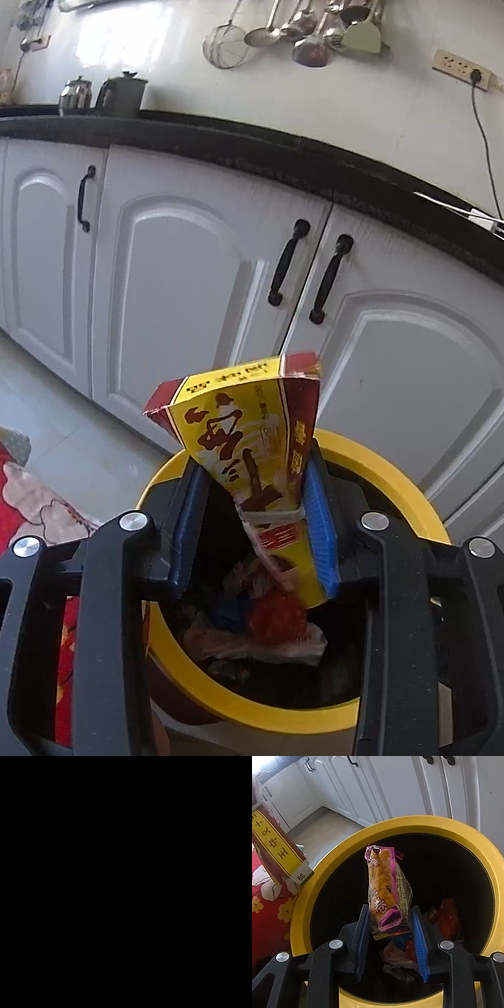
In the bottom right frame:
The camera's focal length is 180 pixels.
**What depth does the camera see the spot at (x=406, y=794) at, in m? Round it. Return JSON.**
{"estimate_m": 0.52}

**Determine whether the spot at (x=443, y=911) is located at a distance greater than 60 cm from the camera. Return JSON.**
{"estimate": false}

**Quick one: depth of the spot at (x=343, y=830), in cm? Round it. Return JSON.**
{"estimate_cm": 134}

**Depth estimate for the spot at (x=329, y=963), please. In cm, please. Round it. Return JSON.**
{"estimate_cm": 7}

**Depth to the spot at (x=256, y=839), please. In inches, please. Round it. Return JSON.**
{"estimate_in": 4}

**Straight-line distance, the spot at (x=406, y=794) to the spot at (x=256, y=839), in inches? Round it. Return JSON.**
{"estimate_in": 20}

